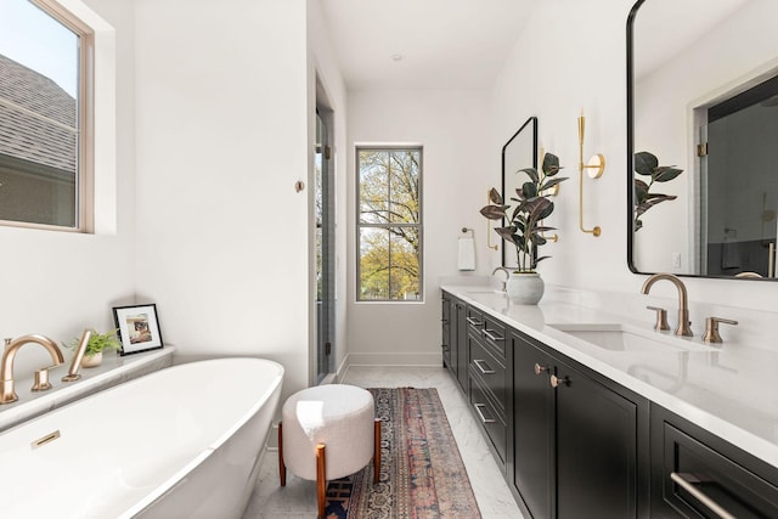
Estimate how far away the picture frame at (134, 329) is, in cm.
208.8
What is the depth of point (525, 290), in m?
2.195
